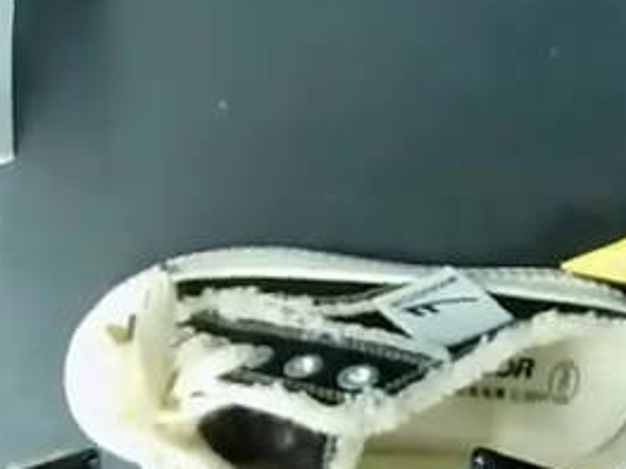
What depth does the camera see point column 296, row 44 at? around 22.0cm
Determine whether point column 329, row 263 is positioned at a distance of less than 30cm from the camera. Write 1 for yes and 0 for no. 1
Point column 298, row 410 — depth? around 12.6cm
Point column 184, row 453 is how far from the camera? around 15.5cm
If I'm looking through this camera, how far away is point column 248, row 8? around 22.6cm
Is the camera more than 6cm away from point column 374, row 339? Write 1 for yes and 0 for no. 1
How far is point column 210, row 405 from me, looking through this camera? around 15.2cm
